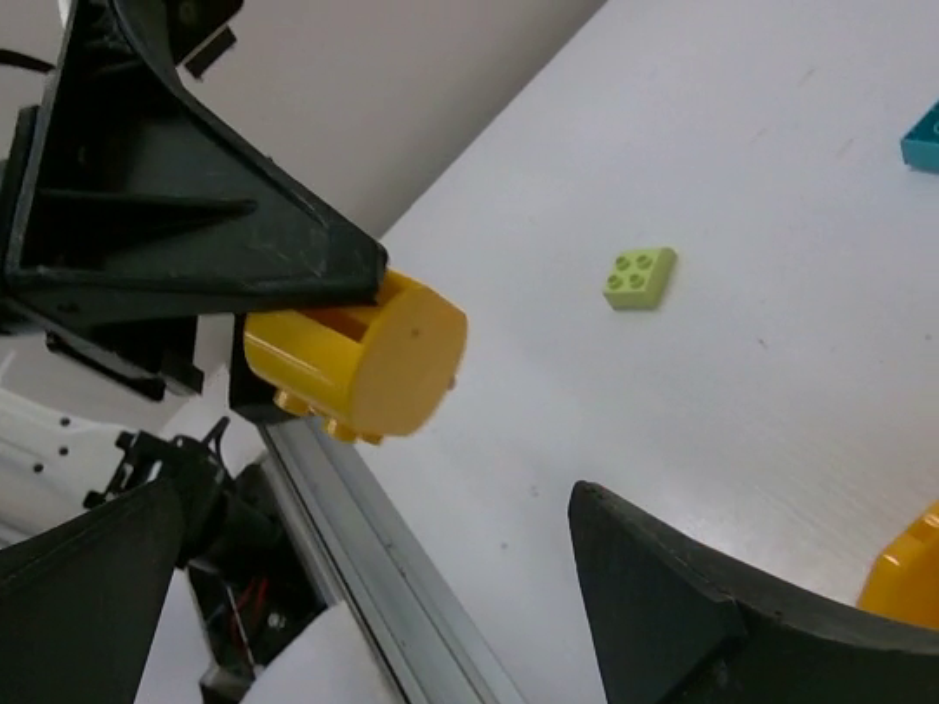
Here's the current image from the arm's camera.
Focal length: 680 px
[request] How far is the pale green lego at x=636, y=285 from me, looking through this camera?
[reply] approx. 0.449 metres
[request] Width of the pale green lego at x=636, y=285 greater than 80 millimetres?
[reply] no
